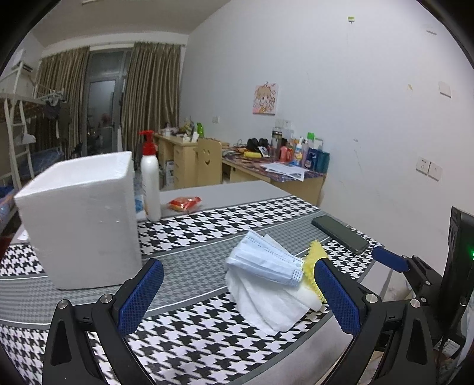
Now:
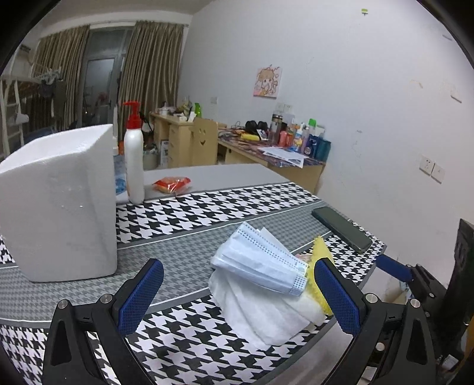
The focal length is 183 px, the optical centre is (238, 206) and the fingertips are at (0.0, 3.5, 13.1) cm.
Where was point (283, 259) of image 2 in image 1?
[283, 257]
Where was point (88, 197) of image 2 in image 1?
[124, 214]
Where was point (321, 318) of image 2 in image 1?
[319, 305]
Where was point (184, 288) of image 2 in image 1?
[203, 289]
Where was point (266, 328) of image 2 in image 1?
[273, 316]
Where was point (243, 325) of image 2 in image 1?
[254, 315]
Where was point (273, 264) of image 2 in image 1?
[275, 261]
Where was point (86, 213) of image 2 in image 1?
[122, 228]
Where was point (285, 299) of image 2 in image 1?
[287, 290]
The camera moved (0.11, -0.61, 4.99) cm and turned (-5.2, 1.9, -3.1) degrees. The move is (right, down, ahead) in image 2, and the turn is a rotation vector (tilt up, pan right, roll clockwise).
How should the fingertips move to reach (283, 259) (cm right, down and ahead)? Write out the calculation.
Match in image 1: (283, 257)
Lens distortion: small
Corrected for the turn = (283, 257) rotated by (5.2, -1.9, 3.1) degrees = (273, 241)
Parallax in y = 241 - 259 = -18 px
Pixels from centre = 241 - 206 = 35 px
Depth = (focal length * move down - pixels from centre * move ahead) / parallax = (183 * (-0.61) - 35 * 4.99) / (-18) = (-111.63 - 174.65) / (-18) = -286.28 / (-18) = 15.9 cm
Right of the camera ~ 4.1 cm
Down from the camera ~ 4.8 cm
From the fingertips = (right, down, depth) - fingertips = (4.1, 4.8, 15.9) - (0.0, 3.5, 13.1) = (4.1, 1.3, 2.8) cm
Between the fingers? no
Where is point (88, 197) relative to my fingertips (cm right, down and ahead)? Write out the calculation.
Match in image 1: (124, 214)
Lens distortion: too large to triangulate
Estimated depth ~ 12.5 cm
Right of the camera ~ -13.7 cm
Down from the camera ~ -0.8 cm
From the fingertips = (right, down, depth) - fingertips = (-13.7, -0.8, 12.5) - (0.0, 3.5, 13.1) = (-13.7, -4.3, -0.6) cm
Between the fingers? no
